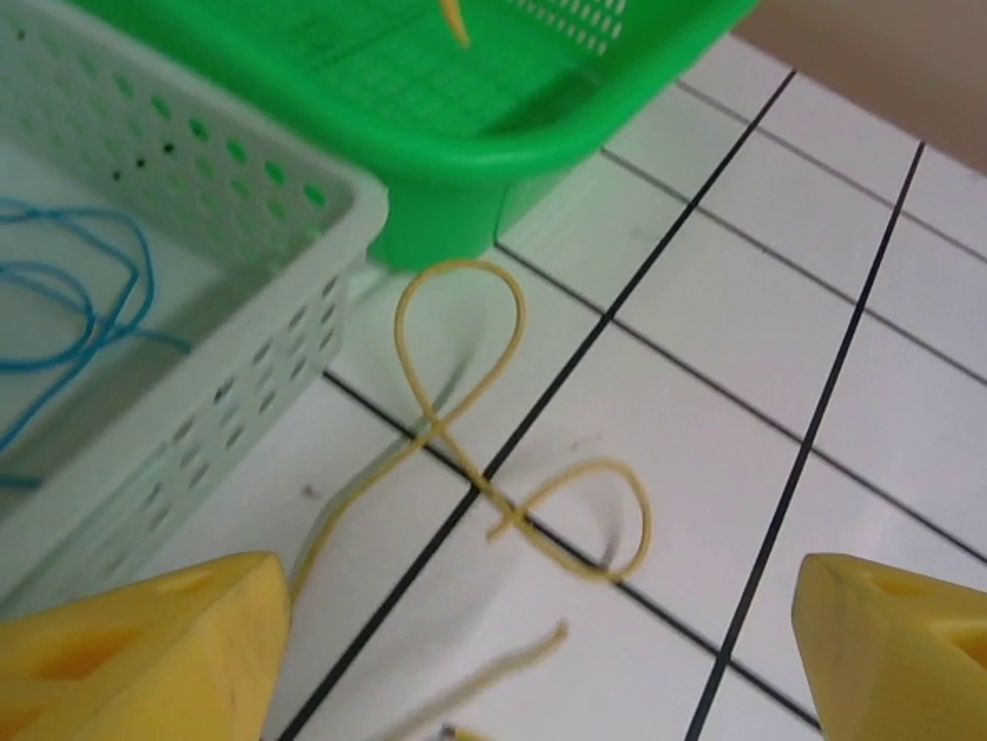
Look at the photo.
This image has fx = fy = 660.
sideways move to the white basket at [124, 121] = Left 140 mm.
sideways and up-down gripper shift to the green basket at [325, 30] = Left 116 mm and up 66 mm.
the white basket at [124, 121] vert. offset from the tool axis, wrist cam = Up 41 mm.
